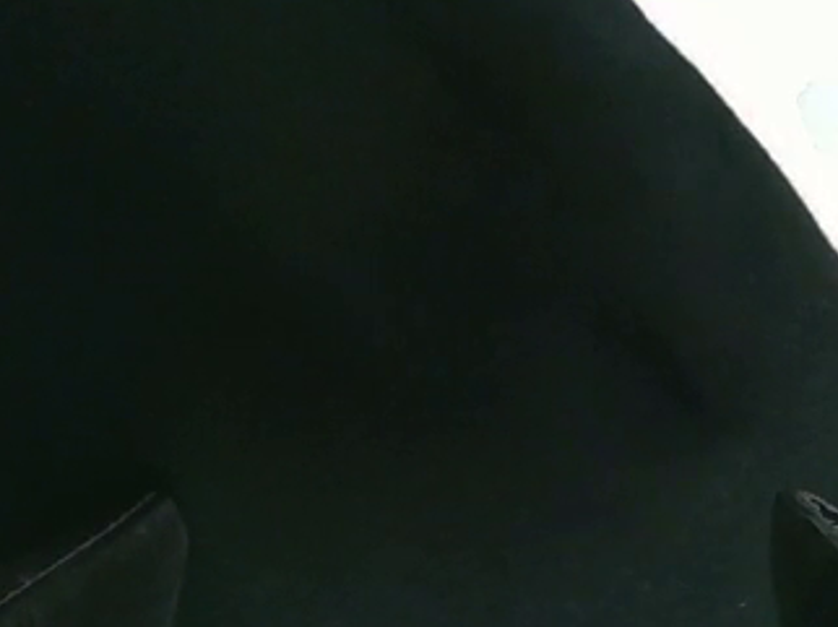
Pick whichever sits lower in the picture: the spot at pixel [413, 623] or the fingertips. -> the spot at pixel [413, 623]
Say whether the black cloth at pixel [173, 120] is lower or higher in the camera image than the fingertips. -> higher
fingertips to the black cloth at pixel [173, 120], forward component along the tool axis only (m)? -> 0.023 metres
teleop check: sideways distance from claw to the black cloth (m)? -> 0.035 metres left
